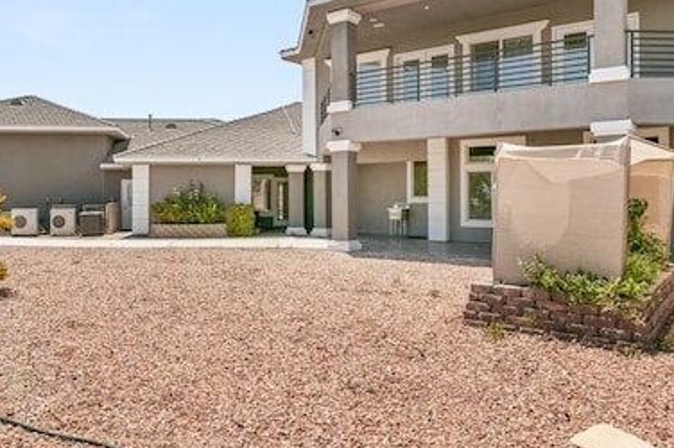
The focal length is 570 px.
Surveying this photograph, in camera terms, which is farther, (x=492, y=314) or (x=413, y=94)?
(x=413, y=94)

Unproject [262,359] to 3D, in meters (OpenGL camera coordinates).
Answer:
(-0.84, -1.47, -6.32)

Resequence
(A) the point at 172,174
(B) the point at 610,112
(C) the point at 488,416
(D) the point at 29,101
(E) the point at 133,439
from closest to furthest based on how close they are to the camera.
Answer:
(E) the point at 133,439 → (C) the point at 488,416 → (B) the point at 610,112 → (A) the point at 172,174 → (D) the point at 29,101

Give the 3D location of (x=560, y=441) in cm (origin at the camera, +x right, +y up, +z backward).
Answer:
(165, -163, -482)

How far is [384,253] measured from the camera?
15621 mm

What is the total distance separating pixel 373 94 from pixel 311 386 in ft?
50.1

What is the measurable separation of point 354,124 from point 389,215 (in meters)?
5.28

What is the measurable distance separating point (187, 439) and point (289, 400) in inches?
43.9

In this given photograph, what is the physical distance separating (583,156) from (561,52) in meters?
9.76

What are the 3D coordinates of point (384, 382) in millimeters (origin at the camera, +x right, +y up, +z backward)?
(420, -1517, -5809)

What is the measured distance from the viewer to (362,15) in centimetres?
1639

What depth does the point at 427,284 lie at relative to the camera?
1106 cm

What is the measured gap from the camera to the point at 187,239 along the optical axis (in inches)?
776

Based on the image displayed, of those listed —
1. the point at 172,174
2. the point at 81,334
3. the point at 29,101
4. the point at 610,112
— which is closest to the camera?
the point at 81,334

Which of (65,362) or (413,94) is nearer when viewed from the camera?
(65,362)

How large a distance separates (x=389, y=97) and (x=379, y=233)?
5.19m

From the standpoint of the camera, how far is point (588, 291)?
24.4ft

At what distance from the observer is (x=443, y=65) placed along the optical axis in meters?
18.7

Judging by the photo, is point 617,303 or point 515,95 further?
point 515,95

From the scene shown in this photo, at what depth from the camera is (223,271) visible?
12.1m

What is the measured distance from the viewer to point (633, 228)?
966cm

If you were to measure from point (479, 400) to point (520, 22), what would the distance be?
14417mm

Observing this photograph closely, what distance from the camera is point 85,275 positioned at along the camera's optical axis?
1112 centimetres
